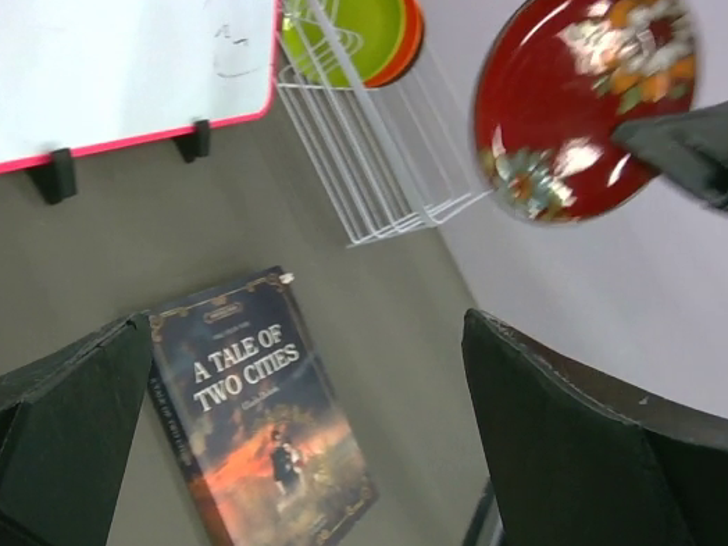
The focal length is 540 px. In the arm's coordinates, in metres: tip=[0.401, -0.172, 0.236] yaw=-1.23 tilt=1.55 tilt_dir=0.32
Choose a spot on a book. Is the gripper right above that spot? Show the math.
Book: pixel (270, 456)
Where the gripper would land: (1, 481)
Error right in the picture ≈ 0.166 m
Error up in the picture ≈ 0.048 m
Picture right, in the arm's axes = (cos(yaw), sin(yaw)) = (cos(-1.23), sin(-1.23)) = (0.334, -0.942)
Picture up, in the arm's axes = (-sin(yaw), cos(yaw)) = (0.942, 0.334)
Move = error right × picture right + error up × picture up = 0.166 × (0.334, -0.942) + 0.048 × (0.942, 0.334) = (0.101, -0.140) m
New position = tip + move = (0.401, -0.172) + (0.101, -0.140) = (0.502, -0.312) m
Length of the move = √(0.101² + (-0.140)²) = 0.173 m
Lined up (within 0.02 m)? 0.173 ≥ 0.02, so no
